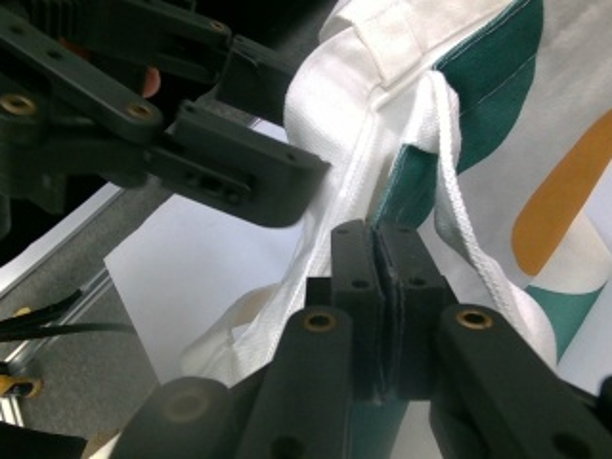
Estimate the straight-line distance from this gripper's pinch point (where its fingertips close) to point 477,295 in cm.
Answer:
7.0

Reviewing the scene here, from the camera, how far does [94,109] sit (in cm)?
9.9

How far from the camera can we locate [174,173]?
0.108m

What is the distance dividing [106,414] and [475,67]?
1.434 meters

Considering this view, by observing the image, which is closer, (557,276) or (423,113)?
(423,113)

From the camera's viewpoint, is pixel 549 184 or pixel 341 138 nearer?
pixel 341 138

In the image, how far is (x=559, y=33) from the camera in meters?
0.115

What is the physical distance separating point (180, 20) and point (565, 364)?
0.326 metres

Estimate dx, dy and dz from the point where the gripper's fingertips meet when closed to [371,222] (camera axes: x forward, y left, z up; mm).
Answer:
(-3, -1, 8)

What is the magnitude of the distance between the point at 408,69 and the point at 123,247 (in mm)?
485

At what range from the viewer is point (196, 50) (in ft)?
0.509

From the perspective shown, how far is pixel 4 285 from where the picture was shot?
1.450m

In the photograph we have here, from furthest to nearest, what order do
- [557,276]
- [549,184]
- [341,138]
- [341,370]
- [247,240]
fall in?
[247,240], [557,276], [549,184], [341,138], [341,370]

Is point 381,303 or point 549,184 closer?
point 381,303

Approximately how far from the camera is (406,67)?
0.339 ft

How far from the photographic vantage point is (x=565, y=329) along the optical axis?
0.899 ft

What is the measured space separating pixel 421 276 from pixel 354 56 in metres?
0.064

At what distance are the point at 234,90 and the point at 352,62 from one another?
0.060 m

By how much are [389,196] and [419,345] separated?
3.8cm

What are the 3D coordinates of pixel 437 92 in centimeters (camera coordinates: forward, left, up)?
(8.4, -2.7, 2.8)

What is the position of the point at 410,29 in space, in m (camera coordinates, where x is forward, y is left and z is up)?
(0.105, -0.027, 0.052)

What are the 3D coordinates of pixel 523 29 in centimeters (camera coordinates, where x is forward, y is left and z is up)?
(9.8, -5.3, 4.9)

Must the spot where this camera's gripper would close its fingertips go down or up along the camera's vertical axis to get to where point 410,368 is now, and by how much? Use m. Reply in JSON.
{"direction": "down", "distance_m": 0.019}

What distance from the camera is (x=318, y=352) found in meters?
0.062

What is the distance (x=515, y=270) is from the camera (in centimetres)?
21.7

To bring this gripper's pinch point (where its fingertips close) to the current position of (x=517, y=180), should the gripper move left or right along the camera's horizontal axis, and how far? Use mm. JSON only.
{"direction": "right", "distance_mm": 65}

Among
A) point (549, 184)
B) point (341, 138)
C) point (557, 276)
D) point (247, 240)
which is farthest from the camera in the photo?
point (247, 240)
